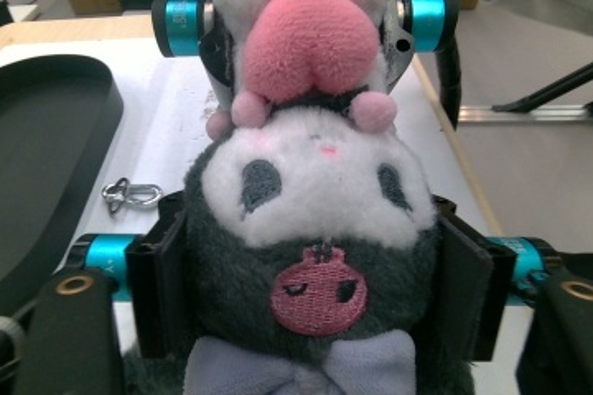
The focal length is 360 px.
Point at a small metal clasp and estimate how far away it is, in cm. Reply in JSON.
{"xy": [129, 195], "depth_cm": 28.5}
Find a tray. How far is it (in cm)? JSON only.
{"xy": [0, 190], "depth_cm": 29.7}
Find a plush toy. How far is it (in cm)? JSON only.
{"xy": [313, 204], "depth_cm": 6.3}
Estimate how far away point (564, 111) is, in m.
1.266
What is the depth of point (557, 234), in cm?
96.8
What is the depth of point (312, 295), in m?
0.061
